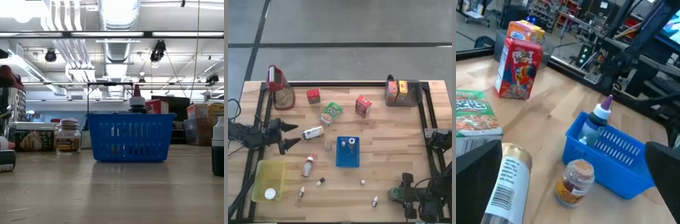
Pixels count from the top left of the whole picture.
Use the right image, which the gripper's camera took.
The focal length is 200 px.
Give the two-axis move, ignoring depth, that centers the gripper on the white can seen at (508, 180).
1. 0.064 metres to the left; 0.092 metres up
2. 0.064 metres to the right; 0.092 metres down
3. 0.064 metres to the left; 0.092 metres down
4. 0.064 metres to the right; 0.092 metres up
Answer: 3.
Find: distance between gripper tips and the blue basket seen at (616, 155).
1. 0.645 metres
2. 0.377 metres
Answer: 2.
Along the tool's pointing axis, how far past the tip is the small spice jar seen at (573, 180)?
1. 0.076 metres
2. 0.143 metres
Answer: 2.
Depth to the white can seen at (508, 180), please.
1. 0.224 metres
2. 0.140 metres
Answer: 1.
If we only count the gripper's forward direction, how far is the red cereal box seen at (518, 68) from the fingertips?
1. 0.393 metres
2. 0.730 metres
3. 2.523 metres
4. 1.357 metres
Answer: 1.
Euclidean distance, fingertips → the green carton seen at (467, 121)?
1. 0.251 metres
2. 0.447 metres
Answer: 1.
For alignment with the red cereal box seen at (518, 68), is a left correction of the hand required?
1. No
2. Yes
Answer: 2.
